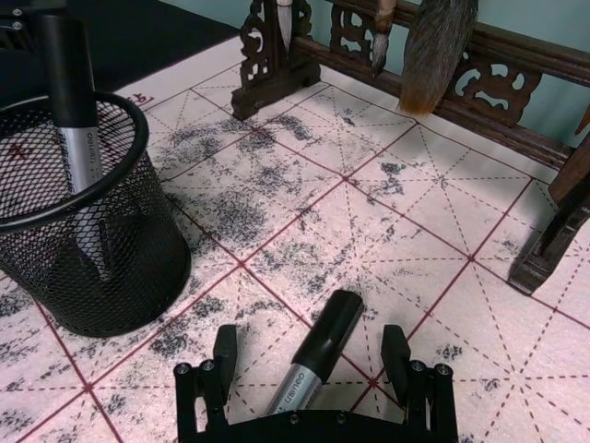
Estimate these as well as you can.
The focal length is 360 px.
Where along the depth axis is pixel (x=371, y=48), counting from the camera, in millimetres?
238 mm
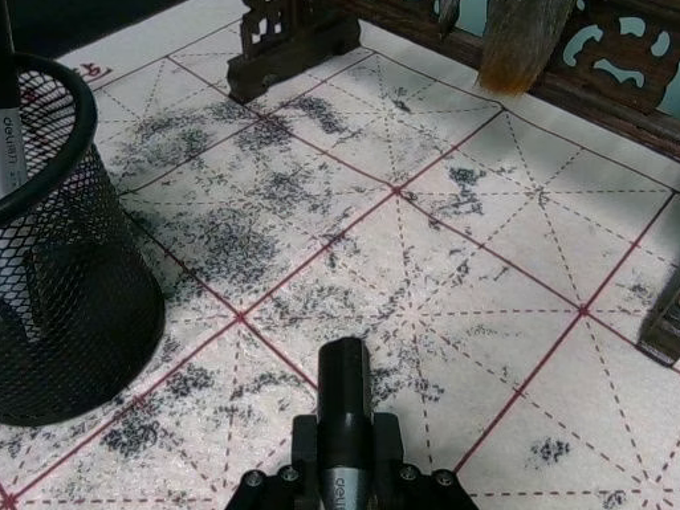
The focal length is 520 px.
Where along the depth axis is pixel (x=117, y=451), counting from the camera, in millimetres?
176 mm
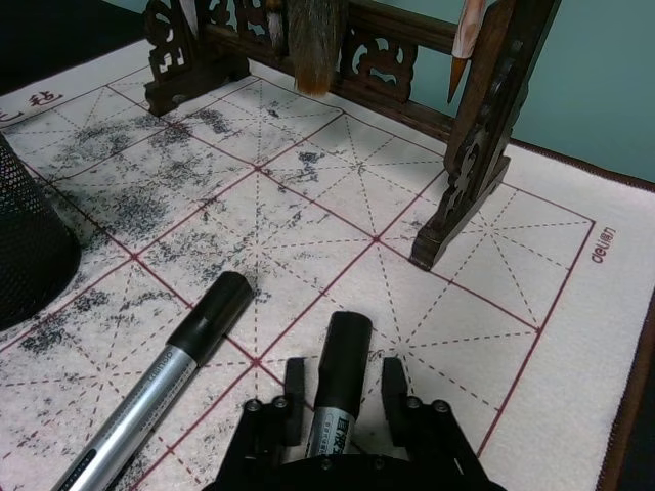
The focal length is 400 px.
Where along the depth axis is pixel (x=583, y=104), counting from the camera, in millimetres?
274 mm
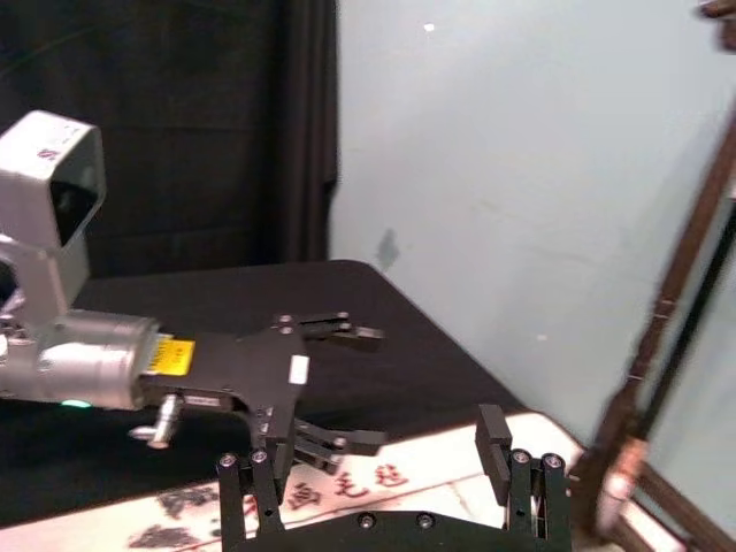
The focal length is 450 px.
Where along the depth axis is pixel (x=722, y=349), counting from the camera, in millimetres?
311 mm
